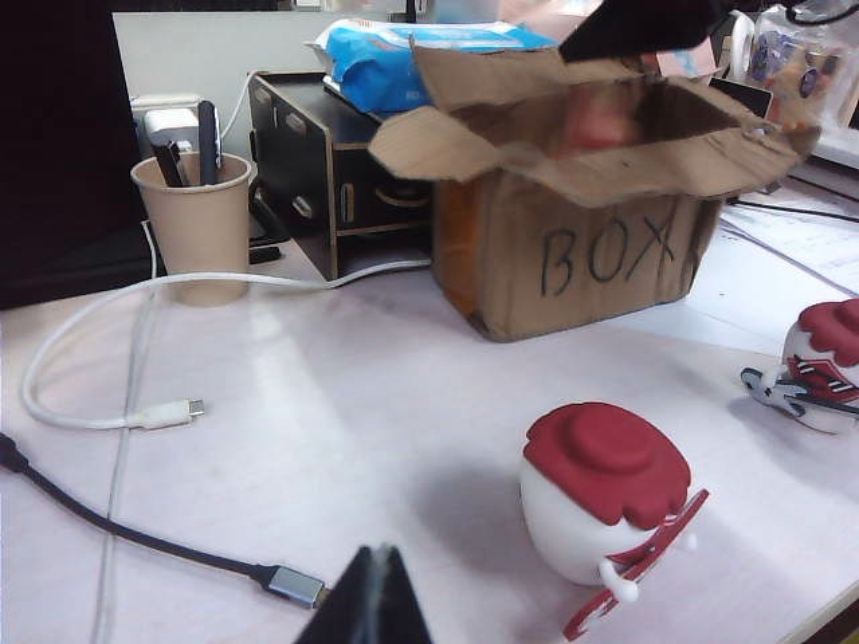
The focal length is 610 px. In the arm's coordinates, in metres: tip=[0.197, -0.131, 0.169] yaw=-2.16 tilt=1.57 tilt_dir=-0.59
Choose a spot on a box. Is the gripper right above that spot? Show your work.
Box: at (556, 238)
Where the gripper would land: below the picture
Gap right in the picture ≈ 0.083 m
Gap up in the picture ≈ 0.307 m
Picture right, in the arm's axes = (cos(yaw), sin(yaw)) = (cos(-2.16), sin(-2.16)) = (-0.556, -0.831)
Picture up, in the arm's axes = (-sin(yaw), cos(yaw)) = (0.831, -0.556)
Move = gap right × picture right + gap up × picture up = 0.083 × (-0.556, -0.831) + 0.307 × (0.831, -0.556) = (0.209, -0.240) m
Target = tip + move = (0.197, -0.131) + (0.209, -0.240) = (0.406, -0.371) m
Distance to move = √(0.209² + (-0.240)²) = 0.318 m
Lined up (within 0.02 m)? 0.318 ≥ 0.02, so no
